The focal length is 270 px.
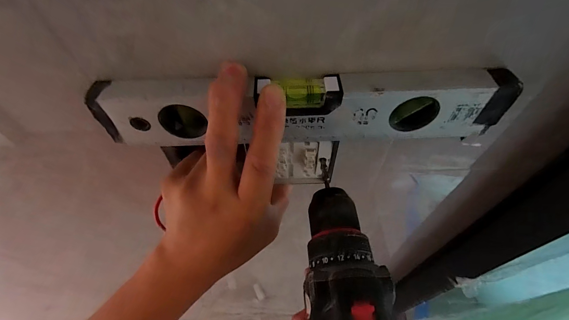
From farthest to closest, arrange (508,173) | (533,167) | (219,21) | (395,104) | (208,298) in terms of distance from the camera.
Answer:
(208,298), (508,173), (533,167), (395,104), (219,21)

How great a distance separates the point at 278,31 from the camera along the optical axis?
0.581 ft

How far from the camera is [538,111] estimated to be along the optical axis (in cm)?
29.6

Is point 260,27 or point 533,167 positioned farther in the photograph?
point 533,167

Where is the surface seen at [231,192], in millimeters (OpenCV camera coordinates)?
(-37, 23, 190)

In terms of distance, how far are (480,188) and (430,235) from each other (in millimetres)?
163

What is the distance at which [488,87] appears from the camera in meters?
0.179

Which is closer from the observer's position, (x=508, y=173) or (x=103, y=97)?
(x=103, y=97)

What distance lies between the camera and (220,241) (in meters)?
0.204

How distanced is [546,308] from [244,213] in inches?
68.89

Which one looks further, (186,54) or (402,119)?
(402,119)

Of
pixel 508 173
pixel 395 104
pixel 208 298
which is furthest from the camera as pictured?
pixel 208 298

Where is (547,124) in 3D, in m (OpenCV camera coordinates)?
(0.278, -0.038, 0.286)

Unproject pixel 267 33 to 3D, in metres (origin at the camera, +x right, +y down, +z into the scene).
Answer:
(-0.011, -0.083, 0.178)

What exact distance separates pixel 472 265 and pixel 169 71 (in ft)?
1.570

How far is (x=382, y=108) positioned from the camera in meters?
0.193

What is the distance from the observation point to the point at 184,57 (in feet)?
0.587

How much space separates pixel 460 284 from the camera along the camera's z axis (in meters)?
0.427

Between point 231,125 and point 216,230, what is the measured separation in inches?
3.17

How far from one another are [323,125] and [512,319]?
1.641 m

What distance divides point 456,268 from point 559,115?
10.95 inches

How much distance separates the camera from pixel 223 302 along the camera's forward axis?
4.385 ft

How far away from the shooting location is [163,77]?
0.183m
